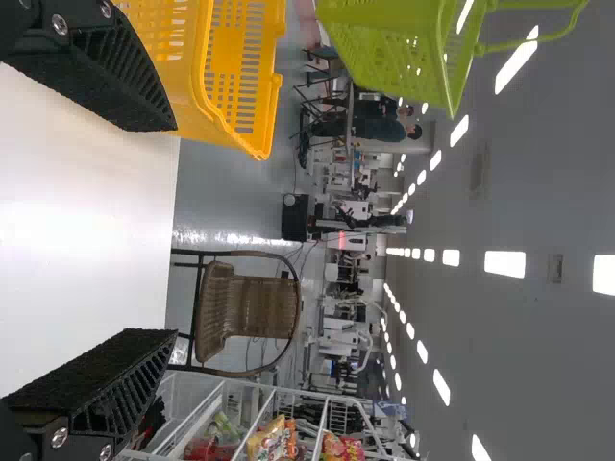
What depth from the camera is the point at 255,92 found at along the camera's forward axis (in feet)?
1.97

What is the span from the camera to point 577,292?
295.4 cm

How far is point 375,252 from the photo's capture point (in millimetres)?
8128

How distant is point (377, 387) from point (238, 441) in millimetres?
7325

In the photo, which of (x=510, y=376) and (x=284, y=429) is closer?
(x=284, y=429)

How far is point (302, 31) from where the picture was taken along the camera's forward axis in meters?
5.02

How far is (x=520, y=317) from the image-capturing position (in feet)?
12.71

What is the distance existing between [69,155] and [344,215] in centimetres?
434.3

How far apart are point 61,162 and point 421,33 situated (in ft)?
1.51

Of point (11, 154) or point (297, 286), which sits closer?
point (11, 154)

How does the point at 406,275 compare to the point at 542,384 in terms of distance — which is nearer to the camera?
the point at 542,384

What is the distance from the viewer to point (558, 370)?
10.253 ft

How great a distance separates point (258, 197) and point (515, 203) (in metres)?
2.83

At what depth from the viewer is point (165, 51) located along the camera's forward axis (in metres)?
0.38

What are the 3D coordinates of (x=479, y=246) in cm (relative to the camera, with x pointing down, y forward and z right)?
(24.9, 520.0, 231.6)

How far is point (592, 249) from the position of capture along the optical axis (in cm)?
280.3

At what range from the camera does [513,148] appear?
435.0 cm

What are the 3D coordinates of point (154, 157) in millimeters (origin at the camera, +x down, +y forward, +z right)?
(-120, 639, -267)

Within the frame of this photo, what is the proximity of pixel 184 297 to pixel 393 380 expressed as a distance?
7027 millimetres

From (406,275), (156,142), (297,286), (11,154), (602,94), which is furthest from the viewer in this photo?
(406,275)

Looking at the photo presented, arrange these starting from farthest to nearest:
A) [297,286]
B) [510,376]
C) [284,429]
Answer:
1. [510,376]
2. [297,286]
3. [284,429]

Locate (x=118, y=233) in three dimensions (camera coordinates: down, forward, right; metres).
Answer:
(0.008, 0.565, -0.289)

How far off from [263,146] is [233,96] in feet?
0.32
